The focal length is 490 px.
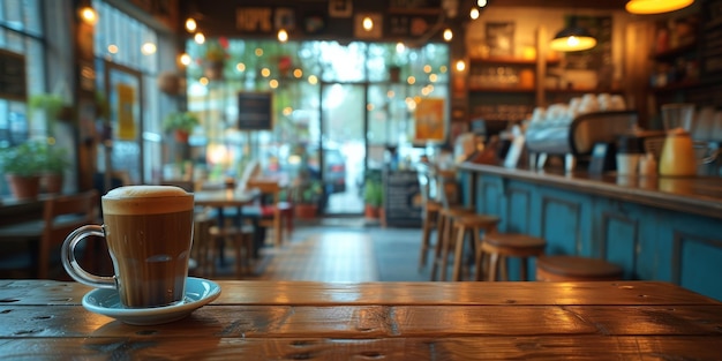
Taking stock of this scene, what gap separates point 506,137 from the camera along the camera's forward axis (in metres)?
4.97

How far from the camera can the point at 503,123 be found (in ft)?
19.7

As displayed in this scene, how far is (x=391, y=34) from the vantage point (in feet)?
23.6

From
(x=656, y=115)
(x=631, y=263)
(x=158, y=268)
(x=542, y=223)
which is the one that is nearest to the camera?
(x=158, y=268)

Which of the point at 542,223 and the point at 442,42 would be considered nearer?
the point at 542,223

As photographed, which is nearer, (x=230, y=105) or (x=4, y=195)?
(x=4, y=195)

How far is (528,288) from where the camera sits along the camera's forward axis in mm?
927

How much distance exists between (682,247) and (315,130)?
6152 mm

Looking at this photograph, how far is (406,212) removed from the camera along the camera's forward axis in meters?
7.13

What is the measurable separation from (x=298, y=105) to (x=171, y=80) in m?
1.87

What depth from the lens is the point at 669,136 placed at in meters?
2.60

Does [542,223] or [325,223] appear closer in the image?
[542,223]

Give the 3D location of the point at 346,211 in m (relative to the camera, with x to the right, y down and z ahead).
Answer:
(-0.23, 0.50, 7.80)

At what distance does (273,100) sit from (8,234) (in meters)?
4.87

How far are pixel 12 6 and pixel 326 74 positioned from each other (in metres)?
4.19

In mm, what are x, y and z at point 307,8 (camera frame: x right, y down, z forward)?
(-785, -2516, 7164)

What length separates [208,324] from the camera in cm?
72

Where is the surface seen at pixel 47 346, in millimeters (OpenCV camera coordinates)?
(-405, 215, 632)

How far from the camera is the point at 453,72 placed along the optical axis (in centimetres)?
708

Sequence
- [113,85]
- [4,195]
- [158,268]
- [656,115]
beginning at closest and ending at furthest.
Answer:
[158,268] → [4,195] → [113,85] → [656,115]

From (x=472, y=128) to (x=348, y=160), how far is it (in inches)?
77.5

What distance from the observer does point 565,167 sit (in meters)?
3.66

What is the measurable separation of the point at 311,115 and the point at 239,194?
3.31 m
